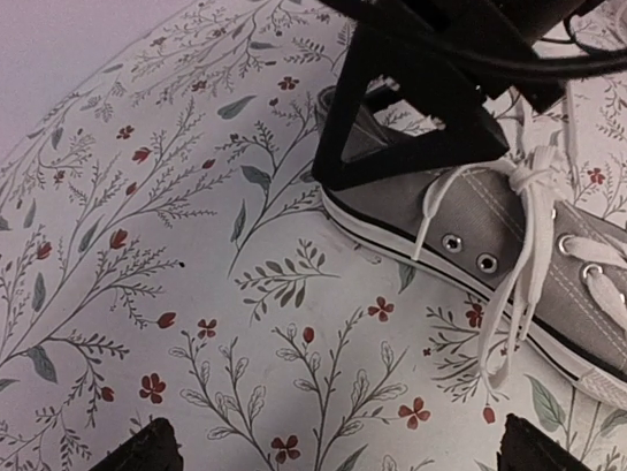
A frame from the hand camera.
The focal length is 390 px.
The left/right gap between the gripper fingers and the grey shoe at 616,310 measures 11.3 cm right.
The axial distance from the jaws to the grey shoe at 616,310 is 4.6 cm.
